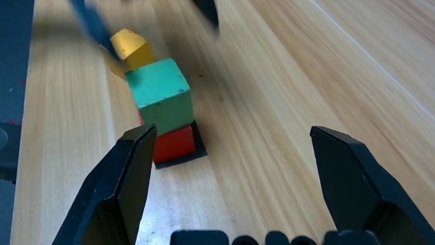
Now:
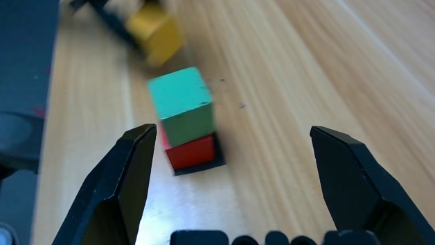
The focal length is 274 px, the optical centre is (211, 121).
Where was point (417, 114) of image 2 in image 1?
[385, 98]
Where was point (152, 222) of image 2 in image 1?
hidden
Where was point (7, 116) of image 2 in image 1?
out of view
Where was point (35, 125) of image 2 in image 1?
[11, 135]
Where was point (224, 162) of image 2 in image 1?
[205, 153]
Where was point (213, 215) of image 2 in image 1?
[197, 204]
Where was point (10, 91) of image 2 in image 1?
out of view
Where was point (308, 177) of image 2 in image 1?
[287, 162]
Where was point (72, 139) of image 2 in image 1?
[50, 139]
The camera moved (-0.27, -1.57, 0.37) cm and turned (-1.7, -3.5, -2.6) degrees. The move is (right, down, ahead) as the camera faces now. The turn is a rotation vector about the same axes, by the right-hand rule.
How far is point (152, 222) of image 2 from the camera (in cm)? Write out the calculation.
Match in image 1: hidden, so can't triangulate
Depth ≈ 22.8 cm
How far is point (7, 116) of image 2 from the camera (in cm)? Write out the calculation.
Match in image 1: out of view, so can't triangulate
Depth ≈ 43.2 cm
